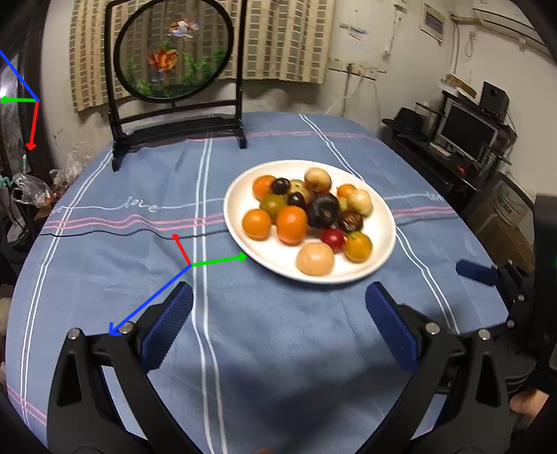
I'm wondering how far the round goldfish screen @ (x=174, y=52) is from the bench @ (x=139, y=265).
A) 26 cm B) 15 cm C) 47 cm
C) 47 cm

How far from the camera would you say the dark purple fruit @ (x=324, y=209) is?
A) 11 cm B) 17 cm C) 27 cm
C) 27 cm

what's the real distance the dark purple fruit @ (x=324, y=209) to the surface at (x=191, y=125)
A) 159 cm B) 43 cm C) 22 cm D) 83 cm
B) 43 cm

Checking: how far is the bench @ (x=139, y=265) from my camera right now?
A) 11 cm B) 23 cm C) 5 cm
B) 23 cm

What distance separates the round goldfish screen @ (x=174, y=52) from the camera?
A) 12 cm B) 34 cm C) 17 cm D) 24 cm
B) 34 cm

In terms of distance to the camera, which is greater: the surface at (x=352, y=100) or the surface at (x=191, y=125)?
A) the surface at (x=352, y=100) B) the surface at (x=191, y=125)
A) the surface at (x=352, y=100)

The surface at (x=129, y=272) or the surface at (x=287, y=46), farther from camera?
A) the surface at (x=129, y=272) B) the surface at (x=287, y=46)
B) the surface at (x=287, y=46)

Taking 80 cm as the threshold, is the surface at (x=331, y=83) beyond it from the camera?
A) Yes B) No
A) Yes

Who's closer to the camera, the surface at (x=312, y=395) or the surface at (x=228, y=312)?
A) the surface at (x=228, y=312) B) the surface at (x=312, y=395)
B) the surface at (x=312, y=395)

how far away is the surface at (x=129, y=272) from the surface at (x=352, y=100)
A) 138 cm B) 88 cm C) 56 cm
A) 138 cm

